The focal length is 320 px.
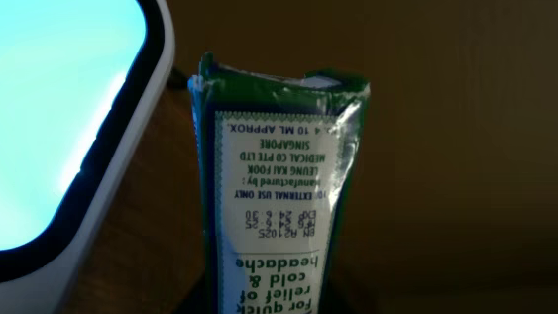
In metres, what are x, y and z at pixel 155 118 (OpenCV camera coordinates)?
(-0.084, -0.026, 0.215)

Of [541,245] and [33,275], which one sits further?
[541,245]

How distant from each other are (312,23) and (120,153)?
154 mm

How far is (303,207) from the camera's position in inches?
2.48

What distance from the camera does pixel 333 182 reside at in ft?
0.209

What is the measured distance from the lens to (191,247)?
21.5cm

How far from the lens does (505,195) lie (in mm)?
335

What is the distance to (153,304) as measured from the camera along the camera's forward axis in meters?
0.174

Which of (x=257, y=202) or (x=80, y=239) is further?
(x=80, y=239)

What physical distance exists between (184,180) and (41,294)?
0.497 ft

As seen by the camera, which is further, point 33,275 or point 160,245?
point 160,245

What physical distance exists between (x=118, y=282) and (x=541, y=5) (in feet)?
0.929

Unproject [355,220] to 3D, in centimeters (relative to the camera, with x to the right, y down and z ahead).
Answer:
(9.0, 7.5, 38.5)

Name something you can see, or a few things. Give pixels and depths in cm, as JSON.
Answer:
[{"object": "green medicine carton", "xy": [279, 210], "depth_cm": 6.2}]

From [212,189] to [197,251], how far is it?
17.5 centimetres

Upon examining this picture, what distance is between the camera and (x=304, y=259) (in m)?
0.065

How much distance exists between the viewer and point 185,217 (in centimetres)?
21.7

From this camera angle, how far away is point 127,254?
0.550 ft
